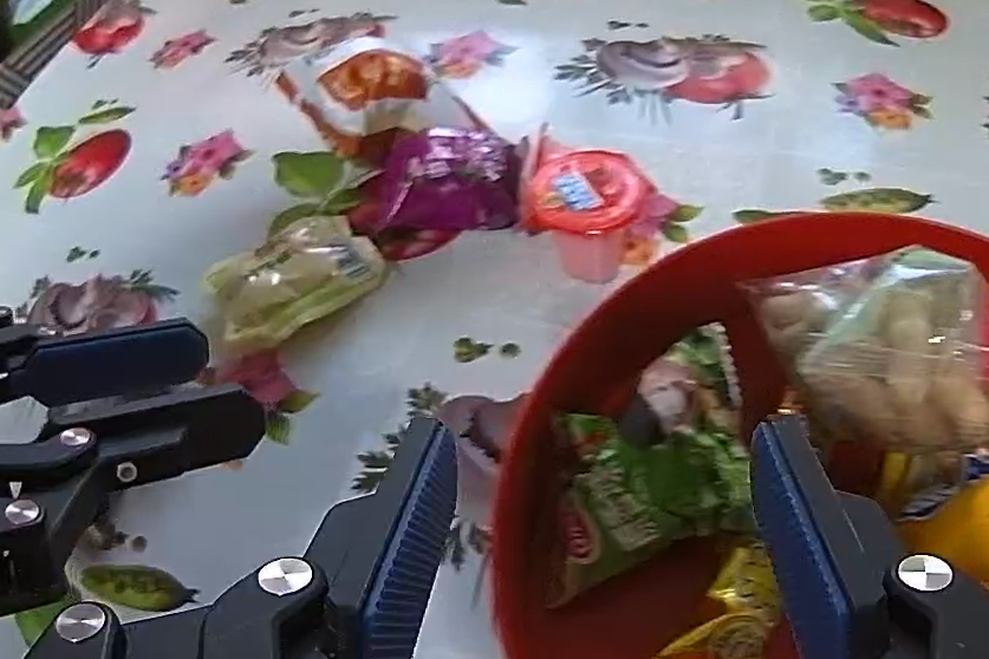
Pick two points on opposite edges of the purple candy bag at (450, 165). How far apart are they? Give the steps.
Actual size ≈ 4.1 cm
Edges: (449, 229), (452, 129)
Apparent size = sqrt((452 - 449)^2 + (229 - 129)^2) = 100 px
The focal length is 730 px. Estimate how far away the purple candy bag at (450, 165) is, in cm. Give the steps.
Depth = focal length * actual size / apparent size = 730 * 4.1 / 100 = 29.9 cm
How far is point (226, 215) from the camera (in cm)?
30.9
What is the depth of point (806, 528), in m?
0.086
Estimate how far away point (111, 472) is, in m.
0.123
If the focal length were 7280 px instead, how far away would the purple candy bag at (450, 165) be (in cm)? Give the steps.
Depth = focal length * actual size / apparent size = 7280 * 4.1 / 100 = 298.5 cm
